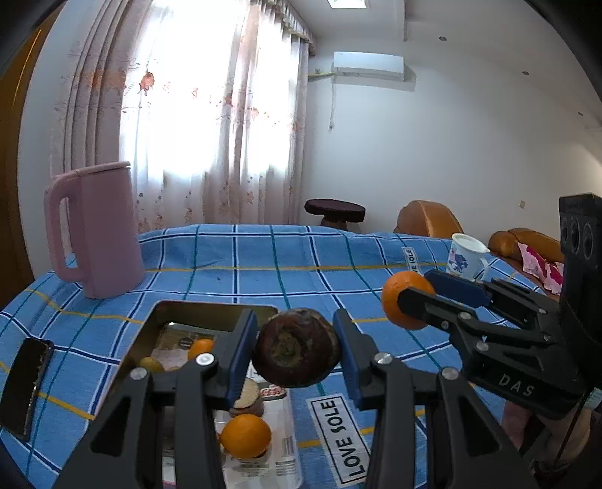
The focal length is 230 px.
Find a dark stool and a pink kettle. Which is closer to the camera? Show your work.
Dark stool: pixel (337, 213), depth ≈ 207.8 cm
Pink kettle: pixel (107, 265), depth ≈ 27.8 cm
Comparison: 27.8 < 207.8
Closer to the camera: pink kettle
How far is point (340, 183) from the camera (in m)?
2.50
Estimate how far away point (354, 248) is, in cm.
47.2
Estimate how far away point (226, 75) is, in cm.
102.9
